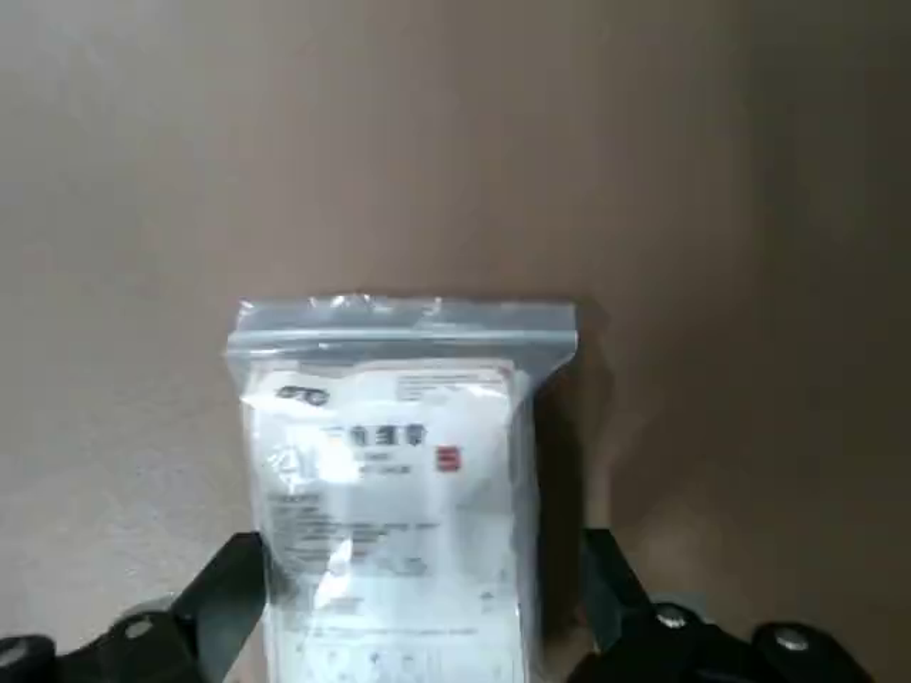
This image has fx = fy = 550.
Seen from the gripper's frame, the fingertips reach the gauze at 393,491 by moving 0.3in left, 0.9in up and 0.9in back.
